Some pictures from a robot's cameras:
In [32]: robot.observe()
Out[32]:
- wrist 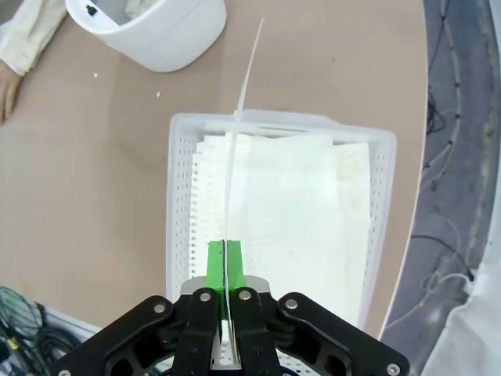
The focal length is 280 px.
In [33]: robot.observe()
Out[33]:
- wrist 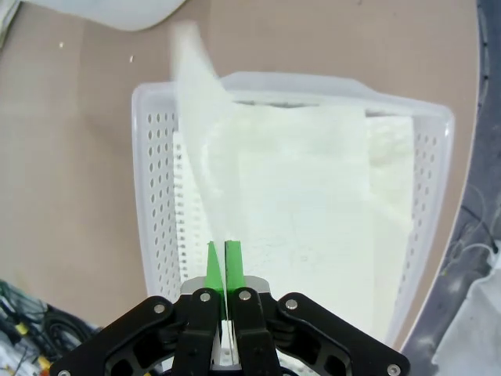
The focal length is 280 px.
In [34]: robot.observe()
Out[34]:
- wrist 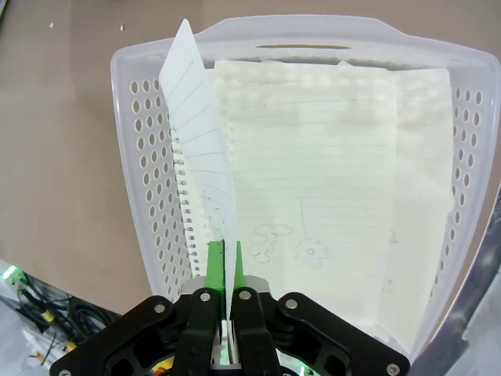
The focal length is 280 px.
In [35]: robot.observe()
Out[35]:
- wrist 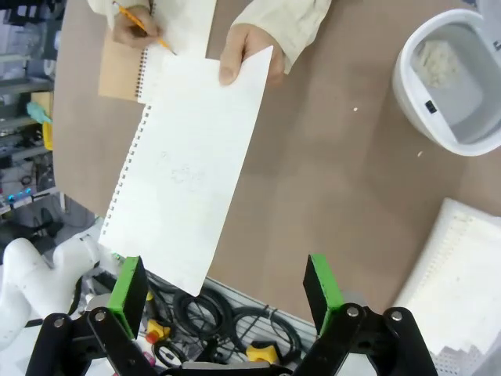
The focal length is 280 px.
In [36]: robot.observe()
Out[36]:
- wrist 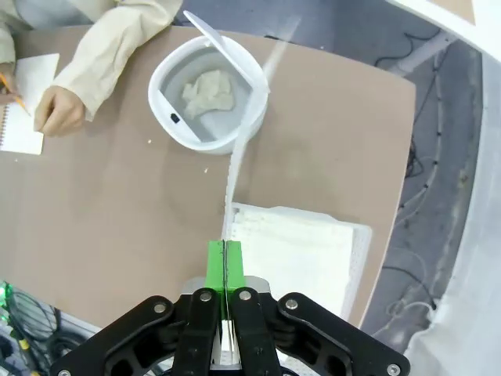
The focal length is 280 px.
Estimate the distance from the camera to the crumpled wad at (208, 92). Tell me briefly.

Roughly 407 mm.

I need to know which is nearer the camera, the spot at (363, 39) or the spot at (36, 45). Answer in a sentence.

The closer one is the spot at (36, 45).

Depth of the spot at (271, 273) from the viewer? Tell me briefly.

Looks like 436 mm.

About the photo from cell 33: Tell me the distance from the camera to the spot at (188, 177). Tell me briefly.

232 mm, roughly.

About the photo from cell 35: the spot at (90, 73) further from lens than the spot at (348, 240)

yep

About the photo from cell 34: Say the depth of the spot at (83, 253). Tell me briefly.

322 mm from the camera.

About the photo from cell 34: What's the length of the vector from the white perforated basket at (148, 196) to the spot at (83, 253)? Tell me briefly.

roughly 216 mm

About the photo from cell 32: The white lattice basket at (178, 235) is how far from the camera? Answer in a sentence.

I'd estimate 287 mm.

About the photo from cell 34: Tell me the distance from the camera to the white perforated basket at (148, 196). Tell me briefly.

Maybe 185 mm.

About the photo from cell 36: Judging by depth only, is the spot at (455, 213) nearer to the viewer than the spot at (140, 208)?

nope

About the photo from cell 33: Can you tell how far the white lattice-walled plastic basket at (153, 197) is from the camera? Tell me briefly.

207 mm, roughly.

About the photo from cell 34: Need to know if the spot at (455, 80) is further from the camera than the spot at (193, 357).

yep

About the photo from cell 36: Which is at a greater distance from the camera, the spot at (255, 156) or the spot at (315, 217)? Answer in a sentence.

The farther one is the spot at (255, 156).

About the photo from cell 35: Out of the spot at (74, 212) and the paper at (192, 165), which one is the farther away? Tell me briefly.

Farther: the spot at (74, 212)

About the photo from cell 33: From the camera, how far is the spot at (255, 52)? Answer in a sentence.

It's roughly 221 mm from the lens.

